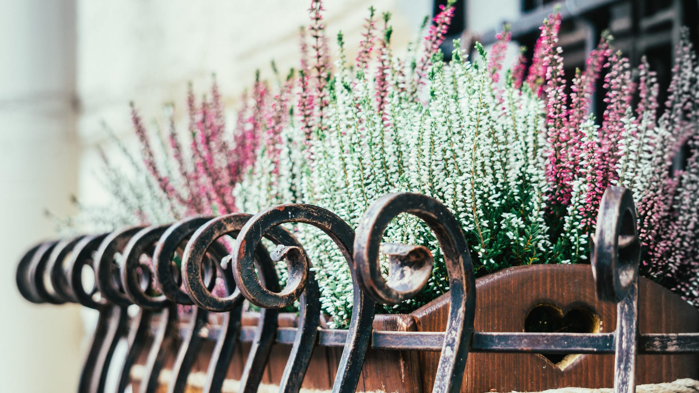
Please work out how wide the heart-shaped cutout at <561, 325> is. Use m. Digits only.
0.065
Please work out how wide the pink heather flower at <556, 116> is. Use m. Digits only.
0.016
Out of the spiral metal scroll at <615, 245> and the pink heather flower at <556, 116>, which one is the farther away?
pink heather flower
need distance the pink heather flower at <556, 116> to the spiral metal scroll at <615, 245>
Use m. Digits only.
0.232
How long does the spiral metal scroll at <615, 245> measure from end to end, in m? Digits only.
0.078
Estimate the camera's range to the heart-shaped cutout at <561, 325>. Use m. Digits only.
0.815
